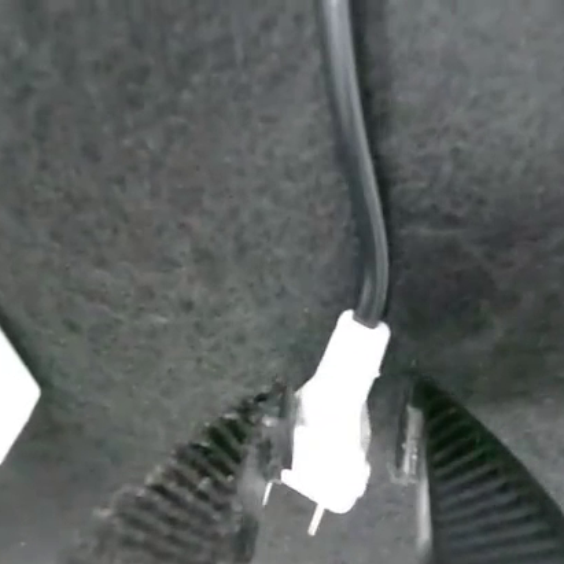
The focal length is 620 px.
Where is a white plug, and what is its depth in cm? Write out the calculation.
Position in the image: (328, 472)
Opposite edges: (296, 415), (369, 430)
Size in the image = √((369 − 296)² + (430 − 415)²) = 75 px
Real size ≈ 1.4 cm
Depth = focal length × real size / size in the image = 620 × 1.4 / 75 = 11.6 cm
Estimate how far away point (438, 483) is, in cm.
9.9
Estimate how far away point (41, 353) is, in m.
0.117
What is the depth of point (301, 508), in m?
0.151
